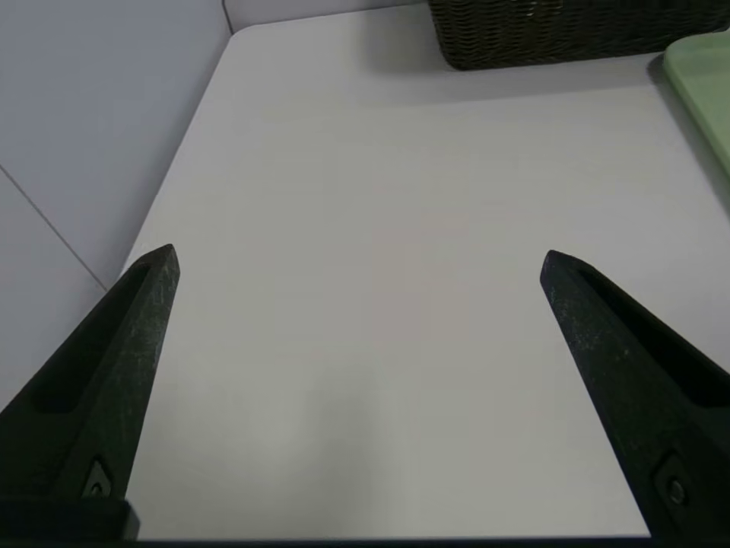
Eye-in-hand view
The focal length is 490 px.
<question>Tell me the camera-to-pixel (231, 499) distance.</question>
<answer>Roughly 25 cm</answer>
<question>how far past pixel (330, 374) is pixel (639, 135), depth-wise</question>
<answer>Roughly 10 cm</answer>
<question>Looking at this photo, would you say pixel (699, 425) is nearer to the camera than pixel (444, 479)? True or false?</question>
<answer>True</answer>
